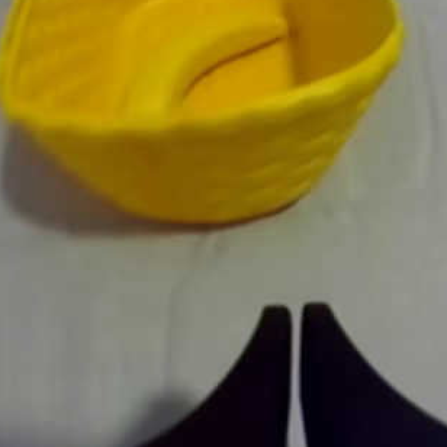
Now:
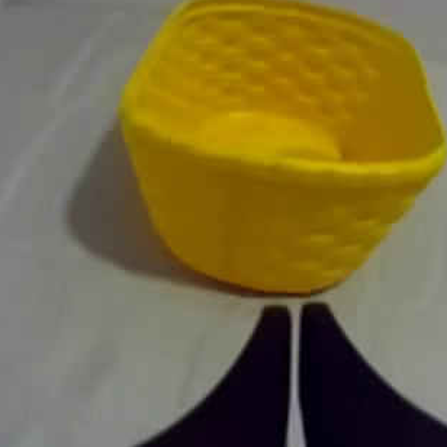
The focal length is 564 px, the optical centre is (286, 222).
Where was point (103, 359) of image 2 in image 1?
[76, 351]
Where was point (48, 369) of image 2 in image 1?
[26, 378]
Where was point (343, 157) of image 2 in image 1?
[289, 23]
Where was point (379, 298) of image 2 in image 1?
[363, 190]
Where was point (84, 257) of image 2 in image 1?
[30, 232]
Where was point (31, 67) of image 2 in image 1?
out of view
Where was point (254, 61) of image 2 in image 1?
out of view
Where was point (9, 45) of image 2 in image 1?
out of view
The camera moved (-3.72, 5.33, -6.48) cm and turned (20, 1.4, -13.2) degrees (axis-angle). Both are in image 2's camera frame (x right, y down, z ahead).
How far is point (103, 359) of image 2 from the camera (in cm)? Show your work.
Same point in image 1: (76, 351)
Lens distortion: too large to triangulate
Estimated depth ~ 30.9 cm
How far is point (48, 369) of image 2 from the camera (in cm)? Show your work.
Same point in image 1: (26, 378)
Lens distortion: too large to triangulate
Estimated depth ~ 29.6 cm
